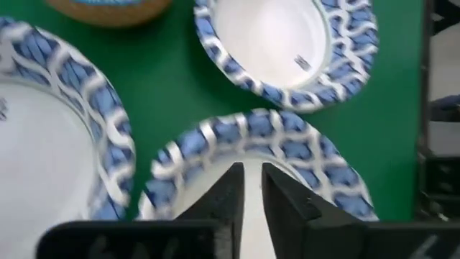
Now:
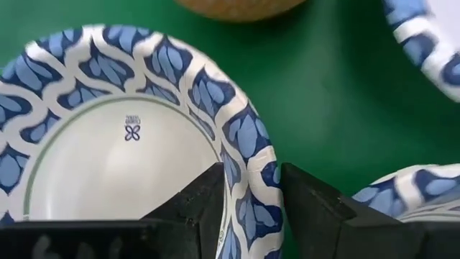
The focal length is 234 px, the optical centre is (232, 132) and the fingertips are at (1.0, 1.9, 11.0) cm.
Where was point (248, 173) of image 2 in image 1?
[107, 130]
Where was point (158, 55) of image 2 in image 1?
[27, 41]
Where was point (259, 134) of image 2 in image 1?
[117, 102]
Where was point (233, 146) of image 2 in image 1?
[97, 113]
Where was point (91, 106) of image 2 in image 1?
out of view
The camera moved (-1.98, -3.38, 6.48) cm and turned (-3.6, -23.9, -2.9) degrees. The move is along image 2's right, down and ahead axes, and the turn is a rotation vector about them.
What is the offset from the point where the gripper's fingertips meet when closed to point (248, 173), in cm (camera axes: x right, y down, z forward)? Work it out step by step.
In image 1: (107, 130)
Lens distortion: small
Without the rotation = (107, 130) rotated by (3.6, 23.9, 2.9) degrees = (215, 113)
Parallax in y = 113 − 173 = -60 px
Pixels from centre = 113 − 132 = -19 px
Depth = (focal length × move down − pixels from centre × move ahead) ÷ parallax = (234 × (-3.38) − (-19) × 6.48) ÷ (-60) = (-790.92 − (-123.12)) ÷ (-60) = -667.8 ÷ (-60) = 11.1 cm
Right of the camera = (x − centre x) × depth ÷ focal length = (248 − 232) × 11.1 ÷ 234 = 0.8 cm
Down from the camera = (y − centre y) × depth ÷ focal length = (173 − 132) × 11.1 ÷ 234 = 1.9 cm
Offset = (right, down, depth) − fingertips = (0.8, 1.9, 11.1) − (1.0, 1.9, 11.0) = (-0.2, 0.0, 0.1) cm
Is that point where the fingertips would close? yes
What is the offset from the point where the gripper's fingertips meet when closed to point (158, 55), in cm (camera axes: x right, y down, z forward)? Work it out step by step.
In image 1: (27, 41)
Lens distortion: small
Without the rotation = (27, 41) rotated by (3.6, 23.9, 2.9) degrees = (160, 39)
Parallax in y = 39 − 55 = -16 px
Pixels from centre = 39 − 132 = -93 px
Depth = (focal length × move down − pixels from centre × move ahead) ÷ parallax = (234 × (-3.38) − (-93) × 6.48) ÷ (-16) = (-790.92 − (-602.64)) ÷ (-16) = -188.28 ÷ (-16) = 11.8 cm
Right of the camera = (x − centre x) × depth ÷ focal length = (158 − 232) × 11.8 ÷ 234 = -3.7 cm
Down from the camera = (y − centre y) × depth ÷ focal length = (55 − 132) × 11.8 ÷ 234 = -3.9 cm
Offset = (right, down, depth) − fingertips = (-3.7, -3.9, 11.8) − (1.0, 1.9, 11.0) = (-4.7, -5.8, 0.8) cm
Is that point where the fingertips would close? no
